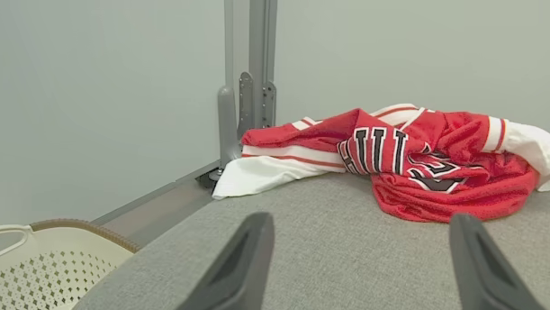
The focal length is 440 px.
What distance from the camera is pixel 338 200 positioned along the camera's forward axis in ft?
1.186

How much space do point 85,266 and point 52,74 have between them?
265 mm

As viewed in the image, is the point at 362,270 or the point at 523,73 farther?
the point at 523,73

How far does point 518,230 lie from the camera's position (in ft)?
1.047

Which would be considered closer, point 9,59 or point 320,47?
point 9,59

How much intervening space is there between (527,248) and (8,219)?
0.638 meters

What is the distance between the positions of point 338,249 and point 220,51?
25.21 inches

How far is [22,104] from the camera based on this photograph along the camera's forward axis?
2.013 ft

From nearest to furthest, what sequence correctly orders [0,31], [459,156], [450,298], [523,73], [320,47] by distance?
[450,298], [459,156], [0,31], [523,73], [320,47]

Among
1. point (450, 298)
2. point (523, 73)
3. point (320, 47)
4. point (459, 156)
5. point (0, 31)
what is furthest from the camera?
point (320, 47)

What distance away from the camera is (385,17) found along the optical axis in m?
0.791

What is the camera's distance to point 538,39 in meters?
0.664

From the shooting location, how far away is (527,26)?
0.669 m

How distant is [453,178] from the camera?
34.3 centimetres

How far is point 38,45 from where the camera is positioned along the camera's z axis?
1.999ft

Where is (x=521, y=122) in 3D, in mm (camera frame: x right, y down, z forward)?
(429, -61, 721)

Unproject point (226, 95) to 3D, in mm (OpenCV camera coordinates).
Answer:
(-93, -117, 921)

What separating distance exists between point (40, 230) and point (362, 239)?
490 millimetres

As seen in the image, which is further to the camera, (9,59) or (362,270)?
(9,59)

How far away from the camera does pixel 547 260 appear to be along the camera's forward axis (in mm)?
285

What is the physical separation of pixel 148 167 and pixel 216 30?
0.902 ft

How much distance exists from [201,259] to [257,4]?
71.9cm

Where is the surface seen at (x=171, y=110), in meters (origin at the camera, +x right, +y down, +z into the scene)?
(-0.176, -0.075, 0.816)
